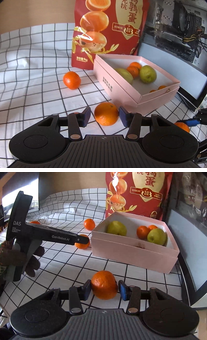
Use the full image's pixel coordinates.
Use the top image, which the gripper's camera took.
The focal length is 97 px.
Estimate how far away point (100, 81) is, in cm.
27.5
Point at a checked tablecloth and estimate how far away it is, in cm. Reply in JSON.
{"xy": [32, 77], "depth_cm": 24.4}
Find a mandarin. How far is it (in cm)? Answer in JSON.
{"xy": [106, 113], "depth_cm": 12.4}
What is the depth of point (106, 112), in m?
0.12
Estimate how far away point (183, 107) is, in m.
0.23
